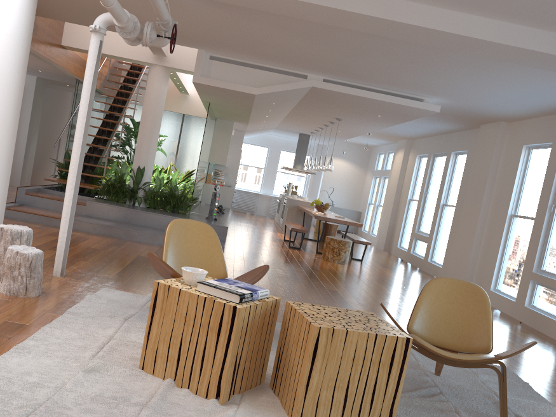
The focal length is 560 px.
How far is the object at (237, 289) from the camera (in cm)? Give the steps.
Edge pixels: (199, 281), (263, 298)
Physical span ≈ 36.6 cm
Span in pixels = √((263 − 199)² + (298 − 281)²) = 66 px
Distance = focal length × physical span ÷ span in pixels = 560 × 36.6 ÷ 66 = 310.5 cm
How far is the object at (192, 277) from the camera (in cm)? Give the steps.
Edge pixels: (182, 273), (207, 273)
Physical span ≈ 14.3 cm
Span in pixels = 207 − 182 = 25 px
Distance = focal length × physical span ÷ span in pixels = 560 × 14.3 ÷ 25 = 320.3 cm
